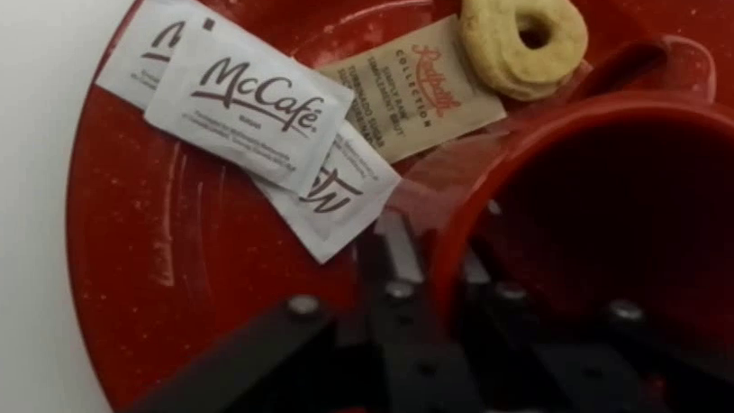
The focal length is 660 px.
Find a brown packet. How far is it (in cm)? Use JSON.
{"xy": [425, 103], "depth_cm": 24.9}
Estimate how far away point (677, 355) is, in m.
0.110
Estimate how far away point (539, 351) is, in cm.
10.5
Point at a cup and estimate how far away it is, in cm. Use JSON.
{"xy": [634, 197], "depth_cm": 19.4}
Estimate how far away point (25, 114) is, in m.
0.248
